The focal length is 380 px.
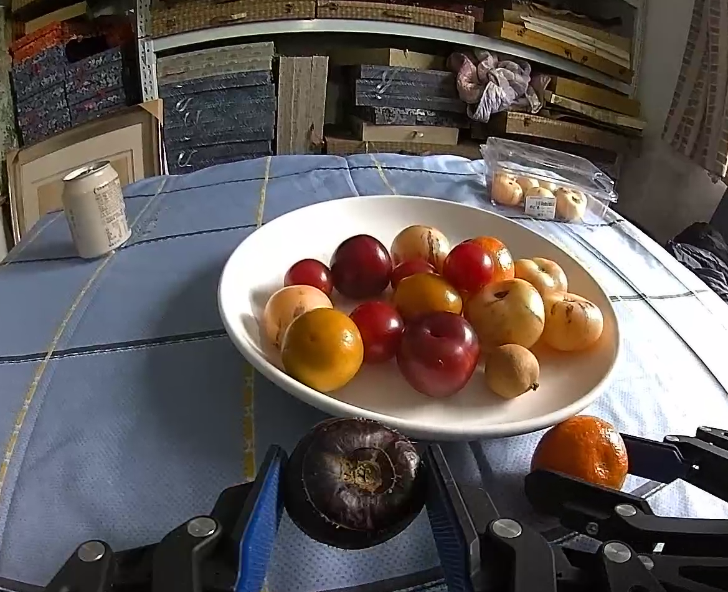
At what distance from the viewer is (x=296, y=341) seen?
0.526 ft

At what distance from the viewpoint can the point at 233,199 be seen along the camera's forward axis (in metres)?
0.431

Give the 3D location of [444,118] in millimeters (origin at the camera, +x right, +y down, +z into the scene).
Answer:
(286, -647, 1254)

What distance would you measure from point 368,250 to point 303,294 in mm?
58

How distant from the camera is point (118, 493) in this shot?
0.134 meters

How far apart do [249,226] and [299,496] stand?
31.5cm

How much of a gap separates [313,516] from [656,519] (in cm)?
10.7

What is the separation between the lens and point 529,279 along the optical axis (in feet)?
0.782

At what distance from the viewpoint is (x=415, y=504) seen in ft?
0.320

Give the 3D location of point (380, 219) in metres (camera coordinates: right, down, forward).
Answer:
(0.015, -0.067, 0.332)

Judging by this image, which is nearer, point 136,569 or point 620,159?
point 136,569

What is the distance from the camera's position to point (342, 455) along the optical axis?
4.07 inches

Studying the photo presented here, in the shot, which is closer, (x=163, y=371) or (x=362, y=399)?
(x=362, y=399)

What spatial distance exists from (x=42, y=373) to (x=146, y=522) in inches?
5.85

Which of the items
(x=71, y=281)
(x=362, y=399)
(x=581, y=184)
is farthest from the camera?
(x=581, y=184)

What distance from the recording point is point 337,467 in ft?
0.330

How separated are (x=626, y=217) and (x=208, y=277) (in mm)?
1796

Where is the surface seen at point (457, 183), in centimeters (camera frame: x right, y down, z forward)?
(12.7, -15.7, 50.2)

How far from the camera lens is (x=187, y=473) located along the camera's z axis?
0.490ft

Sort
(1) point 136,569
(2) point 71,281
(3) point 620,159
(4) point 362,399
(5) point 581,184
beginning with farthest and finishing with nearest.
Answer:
(3) point 620,159 > (5) point 581,184 > (2) point 71,281 > (4) point 362,399 > (1) point 136,569

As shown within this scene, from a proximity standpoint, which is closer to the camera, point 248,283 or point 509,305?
point 509,305

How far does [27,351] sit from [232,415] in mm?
190

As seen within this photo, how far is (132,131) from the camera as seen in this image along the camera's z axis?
0.991m
